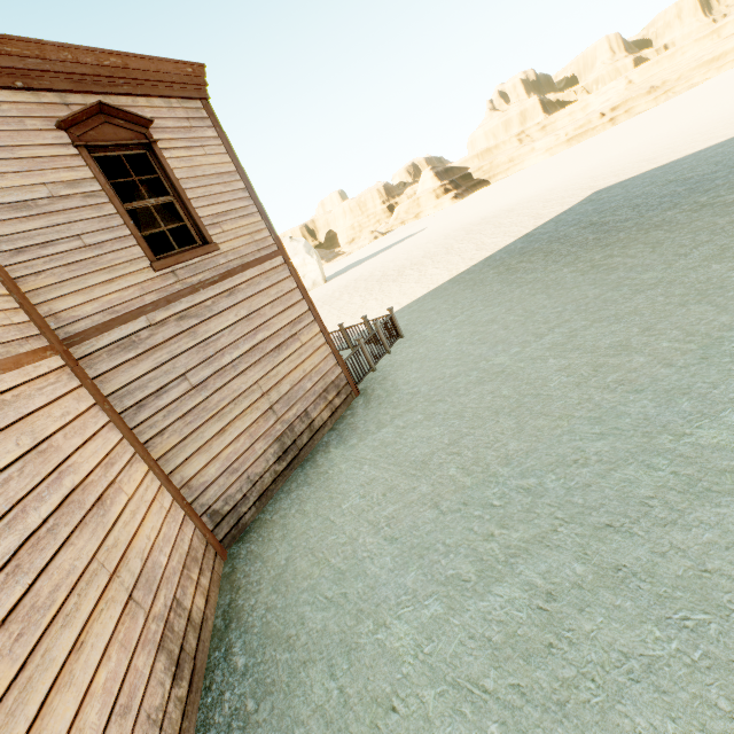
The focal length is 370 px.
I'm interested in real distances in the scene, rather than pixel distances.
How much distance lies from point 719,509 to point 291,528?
488 centimetres

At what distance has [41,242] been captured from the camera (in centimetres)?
449

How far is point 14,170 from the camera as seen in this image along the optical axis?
14.4 feet

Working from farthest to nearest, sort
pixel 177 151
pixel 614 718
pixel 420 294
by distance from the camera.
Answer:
pixel 420 294 > pixel 177 151 > pixel 614 718

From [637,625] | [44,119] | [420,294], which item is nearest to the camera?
[637,625]

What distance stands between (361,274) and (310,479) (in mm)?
29556

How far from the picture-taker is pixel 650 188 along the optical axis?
14.3 metres

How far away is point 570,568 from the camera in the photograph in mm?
3236

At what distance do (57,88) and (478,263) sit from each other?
14390mm

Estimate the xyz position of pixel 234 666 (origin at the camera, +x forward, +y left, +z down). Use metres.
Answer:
(3.84, 1.38, 3.13)

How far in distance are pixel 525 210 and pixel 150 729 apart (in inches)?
1088

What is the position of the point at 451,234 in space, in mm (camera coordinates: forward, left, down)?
(30797, -7074, -11116)

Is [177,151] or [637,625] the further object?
[177,151]

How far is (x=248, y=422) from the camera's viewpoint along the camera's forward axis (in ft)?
20.8

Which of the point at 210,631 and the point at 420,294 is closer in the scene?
the point at 210,631

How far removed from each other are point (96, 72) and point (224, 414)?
5251mm

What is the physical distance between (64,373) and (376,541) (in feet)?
13.7

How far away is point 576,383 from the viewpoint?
552cm

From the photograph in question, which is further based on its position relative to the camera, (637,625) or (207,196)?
(207,196)

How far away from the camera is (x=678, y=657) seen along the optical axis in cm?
244

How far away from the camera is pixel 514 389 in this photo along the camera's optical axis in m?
6.12

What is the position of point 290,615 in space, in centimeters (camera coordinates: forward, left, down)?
(410, 85, 277)

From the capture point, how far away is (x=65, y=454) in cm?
367
